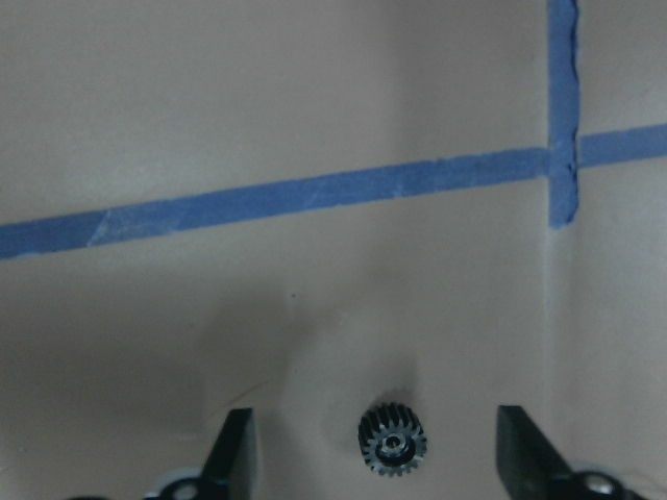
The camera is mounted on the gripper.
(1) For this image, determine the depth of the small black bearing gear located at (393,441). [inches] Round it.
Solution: Relative to the camera, the small black bearing gear located at (393,441) sits at a depth of 6 inches.
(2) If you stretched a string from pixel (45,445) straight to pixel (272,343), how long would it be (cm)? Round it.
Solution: The distance from pixel (45,445) to pixel (272,343) is 8 centimeters.
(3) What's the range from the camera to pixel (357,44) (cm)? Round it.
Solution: The depth of pixel (357,44) is 13 centimeters.
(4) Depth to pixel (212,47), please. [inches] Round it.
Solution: Looking through the camera, pixel (212,47) is about 5 inches away.
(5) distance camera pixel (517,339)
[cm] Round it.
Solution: Pixel (517,339) appears at a camera distance of 16 centimeters.
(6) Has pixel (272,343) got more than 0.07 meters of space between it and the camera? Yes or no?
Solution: yes
